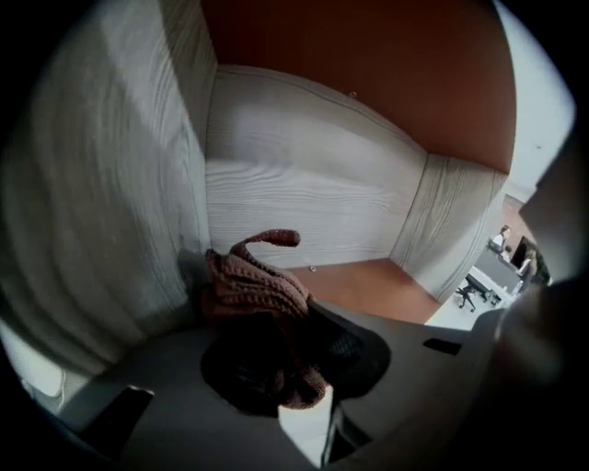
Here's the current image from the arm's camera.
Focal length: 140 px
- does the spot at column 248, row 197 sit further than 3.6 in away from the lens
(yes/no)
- yes
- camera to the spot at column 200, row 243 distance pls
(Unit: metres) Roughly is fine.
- Estimated at 0.10 m.
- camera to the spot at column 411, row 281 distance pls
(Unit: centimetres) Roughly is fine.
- The depth is 19 cm.
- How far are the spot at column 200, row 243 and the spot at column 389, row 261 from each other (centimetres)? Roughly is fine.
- Best guess: 29 cm.
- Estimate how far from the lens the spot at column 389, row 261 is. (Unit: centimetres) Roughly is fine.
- About 23 cm from the camera.
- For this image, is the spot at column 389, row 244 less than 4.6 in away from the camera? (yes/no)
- no
